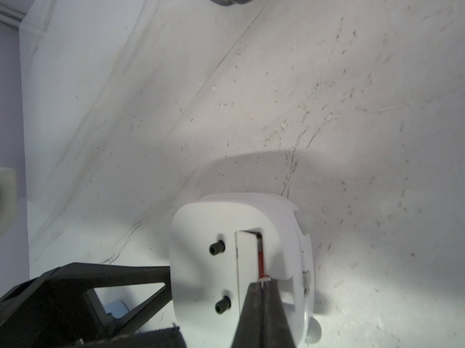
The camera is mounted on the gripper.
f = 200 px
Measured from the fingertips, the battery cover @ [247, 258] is 1.8 centimeters away.
